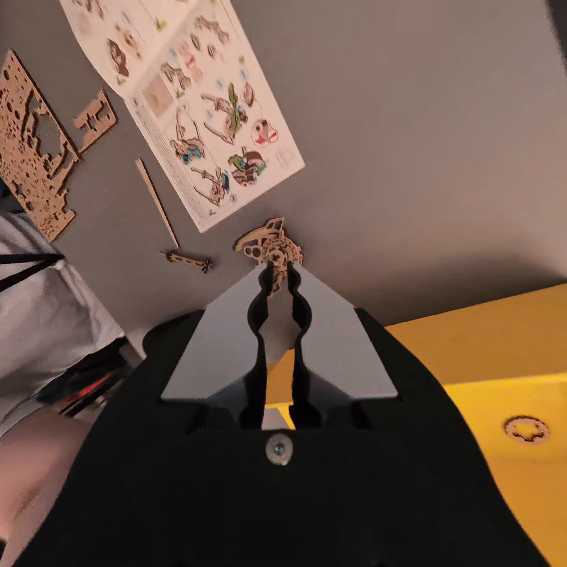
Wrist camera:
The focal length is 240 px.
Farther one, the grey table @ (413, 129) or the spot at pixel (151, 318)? It would be the spot at pixel (151, 318).
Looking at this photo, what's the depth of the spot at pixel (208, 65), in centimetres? Its depth is about 20.7 cm.
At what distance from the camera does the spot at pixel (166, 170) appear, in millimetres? The spot at pixel (166, 170) sits about 261 mm away.
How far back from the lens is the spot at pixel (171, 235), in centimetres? 29.4 cm or so.
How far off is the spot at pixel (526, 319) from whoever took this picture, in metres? Around 0.161 m.
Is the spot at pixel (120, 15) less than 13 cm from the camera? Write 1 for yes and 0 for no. 0
